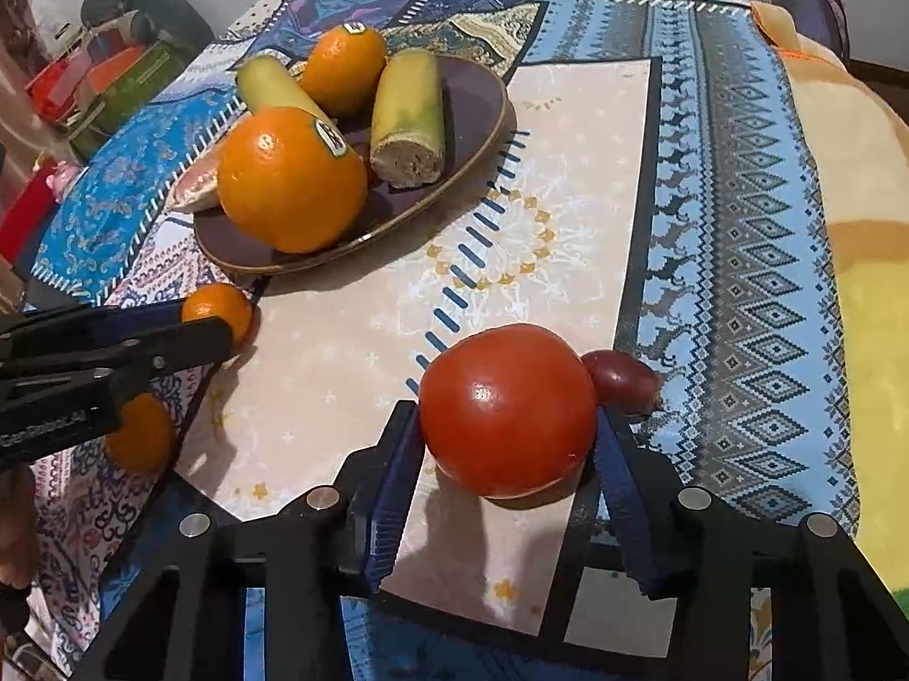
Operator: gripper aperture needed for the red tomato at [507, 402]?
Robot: 1.8 inches.
